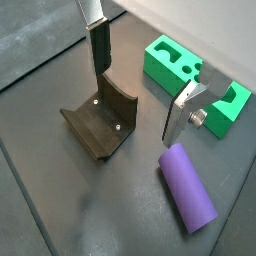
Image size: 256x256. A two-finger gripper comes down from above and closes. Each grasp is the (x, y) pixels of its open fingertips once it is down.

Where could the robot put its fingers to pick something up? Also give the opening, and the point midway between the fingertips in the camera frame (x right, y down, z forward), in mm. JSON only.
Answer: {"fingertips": [[163, 199], [201, 178]], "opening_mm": 77, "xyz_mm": [99, 79, 268]}

